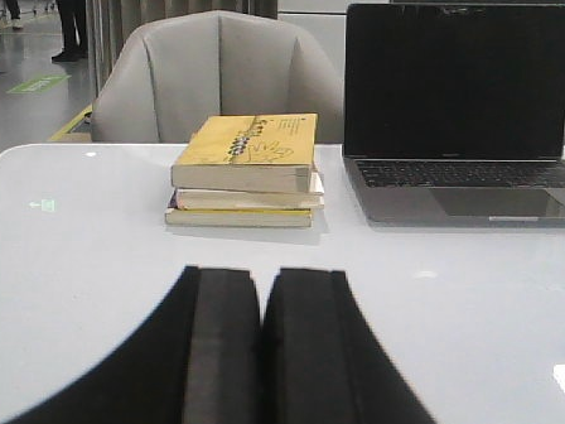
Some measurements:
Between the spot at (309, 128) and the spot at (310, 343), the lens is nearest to the spot at (310, 343).
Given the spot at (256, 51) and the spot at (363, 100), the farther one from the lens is the spot at (256, 51).
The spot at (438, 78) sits 824 millimetres from the camera.
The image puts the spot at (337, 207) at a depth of 703 millimetres.
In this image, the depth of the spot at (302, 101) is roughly 1162 millimetres.
